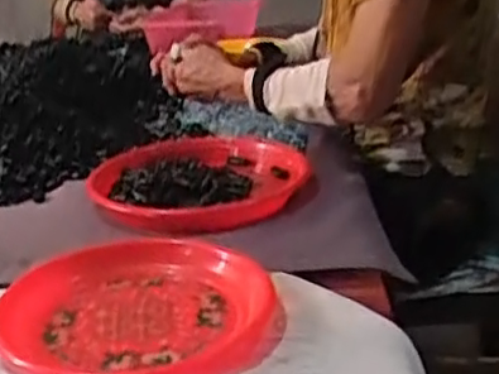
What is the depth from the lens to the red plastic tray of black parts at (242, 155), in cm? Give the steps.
Opposite edges: (86, 191), (311, 176)
Real size across the view ≈ 23.6 cm
Apparent size = √((311 − 86)² + (191 − 176)²) = 225 px
Focal length ≈ 770 px
Distance = focal length × real size / apparent size = 770 × 23.6 / 225 = 80.8 cm
